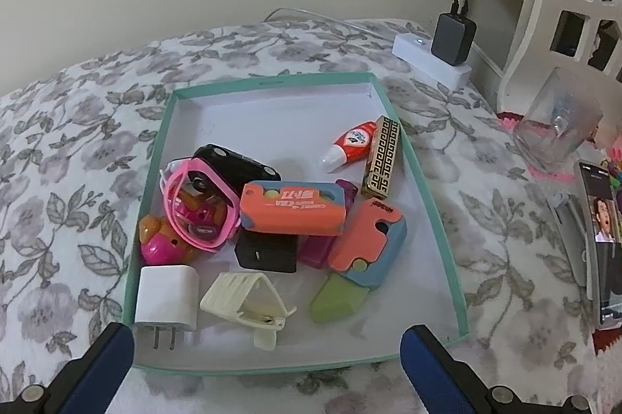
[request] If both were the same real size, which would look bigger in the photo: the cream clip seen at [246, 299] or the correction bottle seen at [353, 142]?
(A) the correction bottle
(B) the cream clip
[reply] B
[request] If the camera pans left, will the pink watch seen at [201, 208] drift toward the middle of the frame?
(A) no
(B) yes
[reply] B
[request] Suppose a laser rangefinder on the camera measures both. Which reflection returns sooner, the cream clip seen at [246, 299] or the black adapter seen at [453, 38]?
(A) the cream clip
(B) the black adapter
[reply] A
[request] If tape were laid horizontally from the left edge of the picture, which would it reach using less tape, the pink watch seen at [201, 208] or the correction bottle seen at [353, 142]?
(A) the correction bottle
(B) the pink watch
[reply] B
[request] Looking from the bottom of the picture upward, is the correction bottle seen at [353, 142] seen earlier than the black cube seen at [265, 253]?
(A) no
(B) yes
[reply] A
